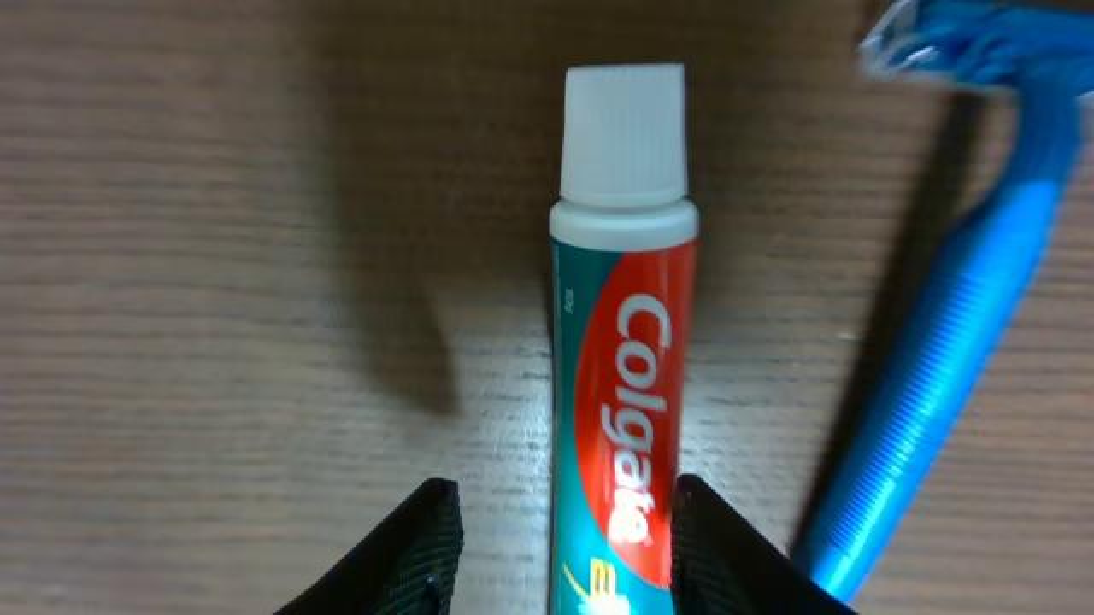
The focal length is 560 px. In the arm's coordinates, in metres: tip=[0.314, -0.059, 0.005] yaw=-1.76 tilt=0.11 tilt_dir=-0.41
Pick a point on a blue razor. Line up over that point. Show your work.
Blue razor: pixel (994, 45)
Where the gripper would land: (546, 486)
Error right in the picture ~ 0.062 m
Error up in the picture ~ 0.073 m
Picture right, in the arm's axes = (cos(yaw), sin(yaw)) = (cos(-1.76), sin(-1.76)) = (-0.188, -0.982)
Picture up, in the arm's axes = (-sin(yaw), cos(yaw)) = (0.982, -0.188)
Move = error right * picture right + error up * picture up = 0.062 * (-0.188, -0.982) + 0.073 * (0.982, -0.188) = (0.060, -0.075) m
Goal = tip + move = (0.314, -0.059) + (0.060, -0.075) = (0.374, -0.134) m
Length of the move = sqrt(0.060**2 + (-0.075)**2) = 0.096 m
Already lined up (within 0.02 m)? 0.096 >= 0.02, so no
